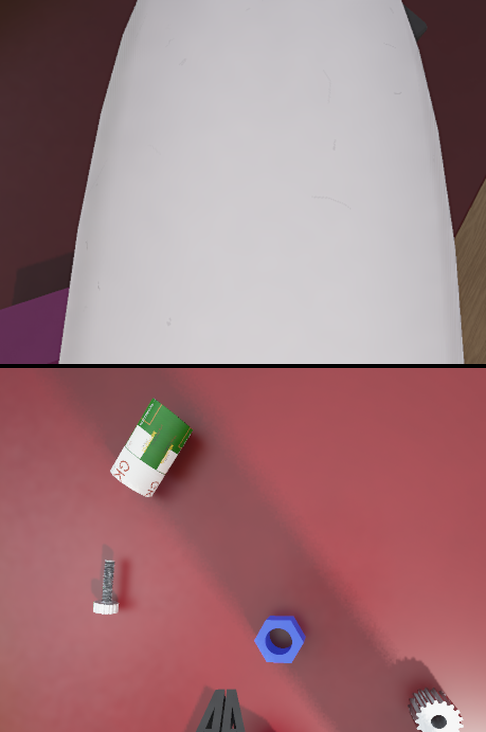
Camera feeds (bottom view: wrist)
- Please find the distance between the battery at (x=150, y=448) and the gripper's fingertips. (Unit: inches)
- approx 7.5 in
